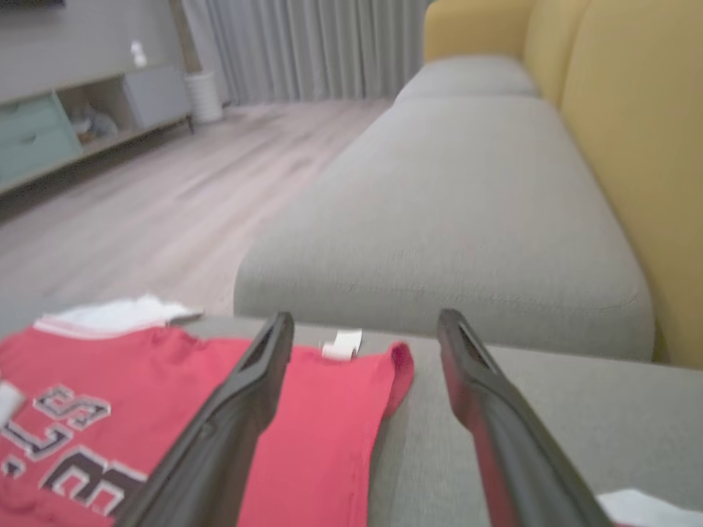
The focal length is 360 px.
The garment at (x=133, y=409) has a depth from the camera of 26.2cm.
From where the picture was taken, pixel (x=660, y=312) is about 43.3cm away.
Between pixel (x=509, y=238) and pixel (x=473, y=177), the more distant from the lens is pixel (x=473, y=177).
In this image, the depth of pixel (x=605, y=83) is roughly 77.4cm.
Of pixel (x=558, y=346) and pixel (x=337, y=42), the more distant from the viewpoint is pixel (x=337, y=42).
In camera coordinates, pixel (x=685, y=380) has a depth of 26.6cm.
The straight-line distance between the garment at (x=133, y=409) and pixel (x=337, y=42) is 353.4cm.
